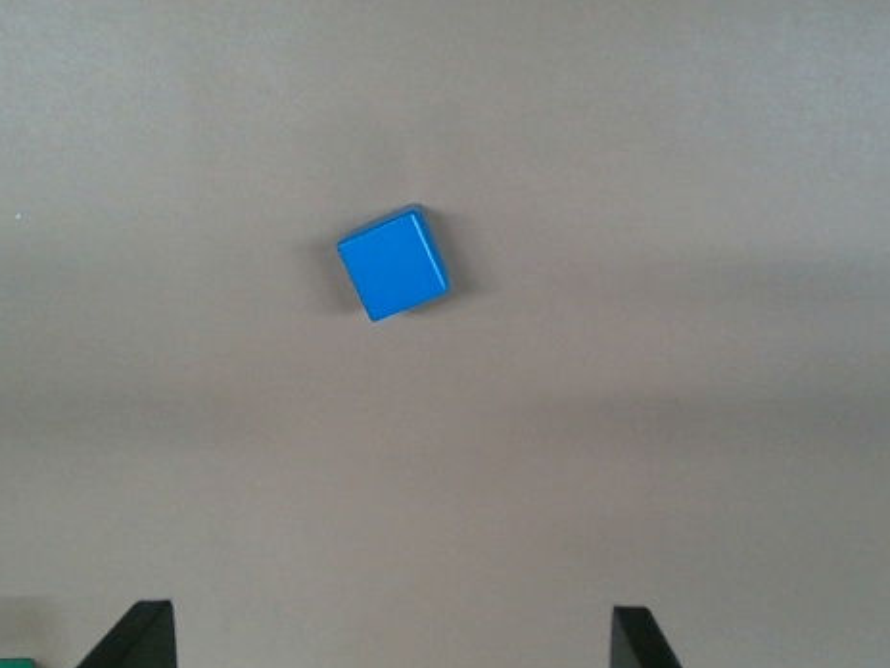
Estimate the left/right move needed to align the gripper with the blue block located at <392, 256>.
Left by 0.019 meters.
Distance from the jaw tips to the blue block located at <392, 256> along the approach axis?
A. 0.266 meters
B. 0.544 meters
A
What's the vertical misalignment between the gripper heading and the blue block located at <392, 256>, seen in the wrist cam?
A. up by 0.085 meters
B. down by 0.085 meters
A
